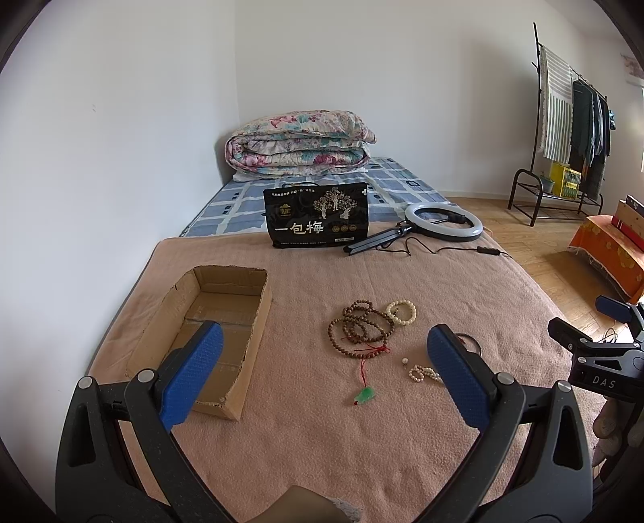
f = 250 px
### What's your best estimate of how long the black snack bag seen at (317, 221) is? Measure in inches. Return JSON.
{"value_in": 9.4}

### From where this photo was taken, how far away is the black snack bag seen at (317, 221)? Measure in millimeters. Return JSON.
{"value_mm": 570}

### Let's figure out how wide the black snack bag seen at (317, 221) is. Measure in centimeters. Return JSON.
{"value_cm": 15.2}

